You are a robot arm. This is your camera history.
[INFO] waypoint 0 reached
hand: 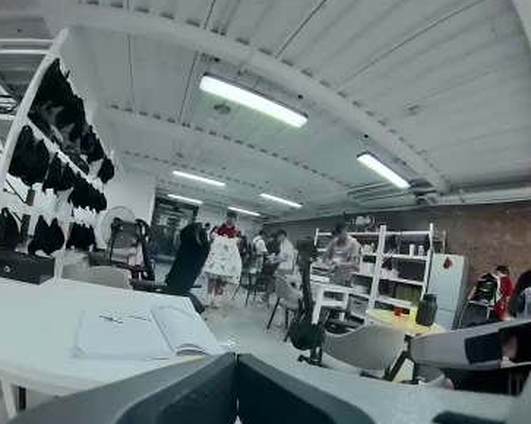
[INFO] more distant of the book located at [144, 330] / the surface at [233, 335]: surface at [233, 335]
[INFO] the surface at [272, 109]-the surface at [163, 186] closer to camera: surface at [272, 109]
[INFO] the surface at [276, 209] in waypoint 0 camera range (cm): 543
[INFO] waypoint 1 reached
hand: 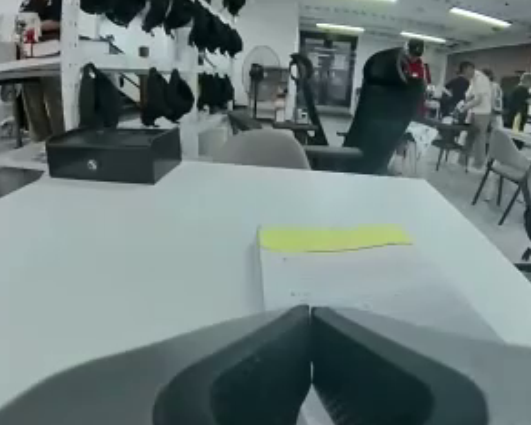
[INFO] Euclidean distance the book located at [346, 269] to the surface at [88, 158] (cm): 47
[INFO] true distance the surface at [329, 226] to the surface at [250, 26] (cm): 521
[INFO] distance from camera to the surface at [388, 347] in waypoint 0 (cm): 94
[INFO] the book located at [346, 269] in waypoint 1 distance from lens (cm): 27
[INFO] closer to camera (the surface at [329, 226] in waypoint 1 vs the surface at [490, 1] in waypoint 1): surface at [329, 226] in waypoint 1
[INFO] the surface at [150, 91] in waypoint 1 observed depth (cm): 104
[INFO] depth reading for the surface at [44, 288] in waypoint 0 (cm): 44
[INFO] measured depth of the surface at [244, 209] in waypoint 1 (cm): 40
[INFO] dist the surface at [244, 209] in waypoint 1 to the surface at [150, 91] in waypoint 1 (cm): 92
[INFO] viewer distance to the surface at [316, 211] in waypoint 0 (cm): 545
